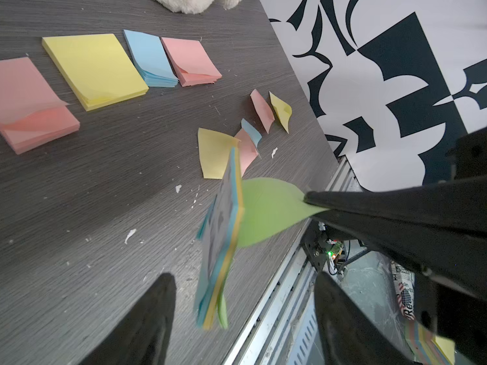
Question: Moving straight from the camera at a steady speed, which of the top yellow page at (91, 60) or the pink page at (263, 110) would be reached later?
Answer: the pink page

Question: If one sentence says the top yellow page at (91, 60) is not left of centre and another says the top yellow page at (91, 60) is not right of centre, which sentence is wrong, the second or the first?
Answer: the first

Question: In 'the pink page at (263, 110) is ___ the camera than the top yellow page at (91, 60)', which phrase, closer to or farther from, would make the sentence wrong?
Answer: closer to

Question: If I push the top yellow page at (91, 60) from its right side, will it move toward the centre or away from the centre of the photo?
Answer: away from the centre

